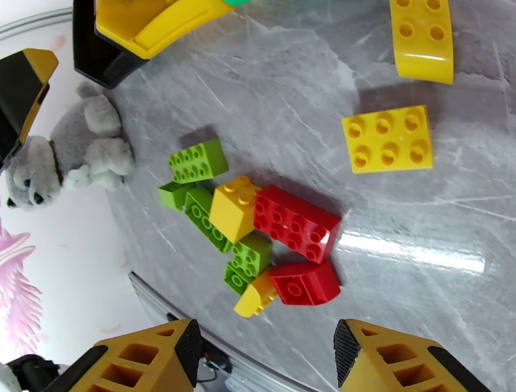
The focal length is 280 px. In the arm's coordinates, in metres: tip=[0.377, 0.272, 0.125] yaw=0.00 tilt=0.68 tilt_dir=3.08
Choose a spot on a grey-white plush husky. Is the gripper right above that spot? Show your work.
Grey-white plush husky: at (71, 155)
Where the gripper would land: (376, 214)
Offset right in the picture ≈ -0.364 m
Offset up in the picture ≈ 0.012 m
Picture right, in the arm's axes = (cos(yaw), sin(yaw)) = (cos(0.00), sin(0.00)) = (1.000, 0.000)
Picture up, in the arm's axes = (-sin(yaw), cos(yaw)) = (0.000, 1.000)
Move = offset right · picture right + offset up · picture up = -0.364 · (1.000, 0.000) + 0.012 · (0.000, 1.000) = (-0.364, 0.012) m
New position = tip + move = (0.377, 0.272) + (-0.364, 0.012) = (0.013, 0.284) m
Distance to move = √((-0.364)² + 0.012²) = 0.364 m
Lined up (within 0.02 m)? 0.364 ≥ 0.02, so no
